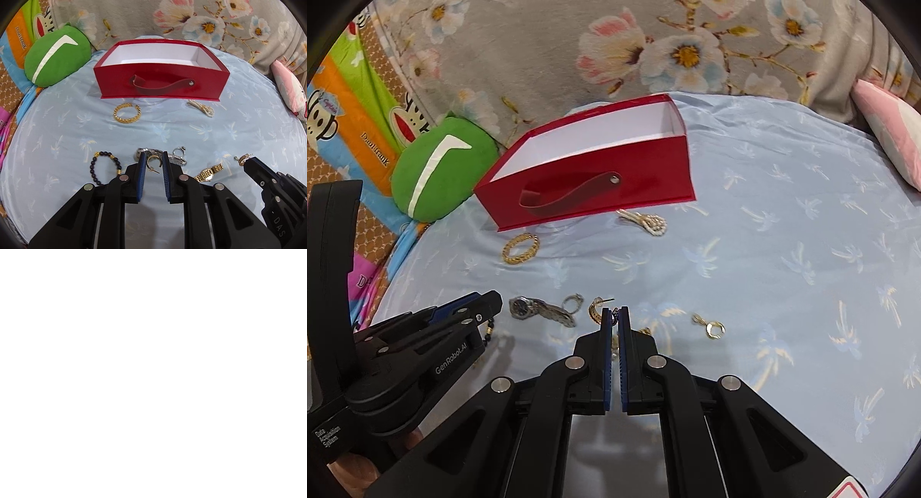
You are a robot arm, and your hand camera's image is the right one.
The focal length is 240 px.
### Is it the patterned gold earring at <594, 310> or the spot at <774, 310> that's farther from the camera?
the patterned gold earring at <594, 310>

### Is it the spot at <523, 307> or the spot at <590, 360> that's farther from the camera?
the spot at <523, 307>

### Is it the spot at <577, 374> or the spot at <636, 240> that's farther from the camera?
the spot at <636, 240>

